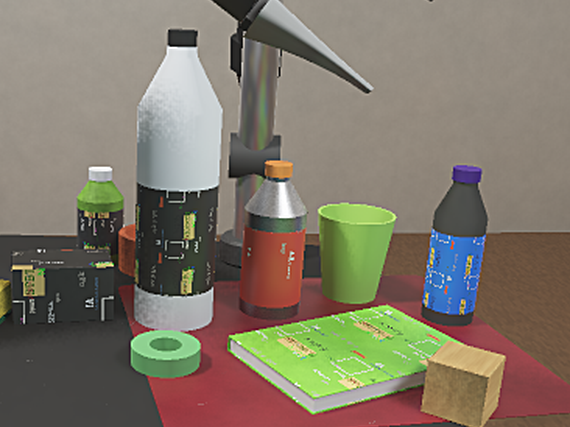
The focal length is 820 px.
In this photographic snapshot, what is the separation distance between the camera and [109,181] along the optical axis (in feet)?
3.413

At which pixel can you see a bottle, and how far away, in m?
(455, 251), 0.922 m

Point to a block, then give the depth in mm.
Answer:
(463, 384), 720 mm

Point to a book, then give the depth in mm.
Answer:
(341, 356), 805 mm

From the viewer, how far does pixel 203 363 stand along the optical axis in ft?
2.618

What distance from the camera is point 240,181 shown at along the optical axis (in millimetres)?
1070

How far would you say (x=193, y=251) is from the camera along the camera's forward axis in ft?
2.787

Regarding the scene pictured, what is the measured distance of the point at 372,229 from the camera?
954mm

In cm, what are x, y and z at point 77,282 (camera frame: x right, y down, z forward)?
(-22.3, 7.4, 85.9)

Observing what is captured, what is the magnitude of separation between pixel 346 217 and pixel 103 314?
332mm

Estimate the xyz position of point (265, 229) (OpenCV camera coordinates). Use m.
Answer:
(-0.021, 0.018, 0.893)

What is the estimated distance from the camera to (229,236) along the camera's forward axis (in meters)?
1.099

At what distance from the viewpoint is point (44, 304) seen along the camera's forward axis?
2.802 ft

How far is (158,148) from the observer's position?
81.7 cm
